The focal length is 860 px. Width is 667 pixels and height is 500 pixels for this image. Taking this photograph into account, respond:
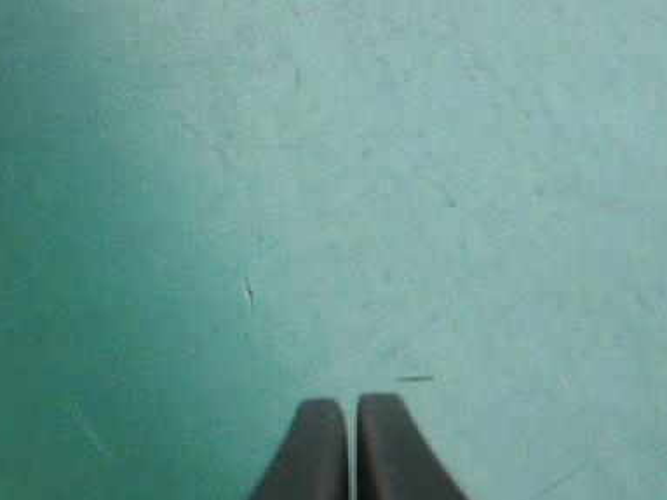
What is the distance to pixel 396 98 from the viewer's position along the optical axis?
0.258 m

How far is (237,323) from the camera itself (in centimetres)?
23.5

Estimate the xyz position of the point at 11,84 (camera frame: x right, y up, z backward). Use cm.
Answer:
(-9.7, 5.0, -26.0)

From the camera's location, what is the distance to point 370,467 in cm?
9.6

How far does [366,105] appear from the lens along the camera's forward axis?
0.843ft

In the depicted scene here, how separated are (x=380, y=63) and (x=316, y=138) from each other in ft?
0.105

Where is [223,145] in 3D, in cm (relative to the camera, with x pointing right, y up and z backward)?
(-3.2, 3.1, -25.3)

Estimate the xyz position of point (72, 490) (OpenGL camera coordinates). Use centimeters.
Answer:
(-6.6, -6.1, -22.1)

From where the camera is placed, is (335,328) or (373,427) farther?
(335,328)

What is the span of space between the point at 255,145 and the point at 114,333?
2.64 inches

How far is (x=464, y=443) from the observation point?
22.4 cm

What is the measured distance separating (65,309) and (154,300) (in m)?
0.024

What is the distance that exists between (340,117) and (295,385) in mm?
81

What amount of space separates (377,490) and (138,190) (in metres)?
0.173

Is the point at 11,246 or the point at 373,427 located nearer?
the point at 373,427

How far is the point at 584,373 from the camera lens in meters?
0.230

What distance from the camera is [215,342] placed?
0.233m

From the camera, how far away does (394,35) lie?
265 mm

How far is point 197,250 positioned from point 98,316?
0.032m

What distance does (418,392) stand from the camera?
0.748ft
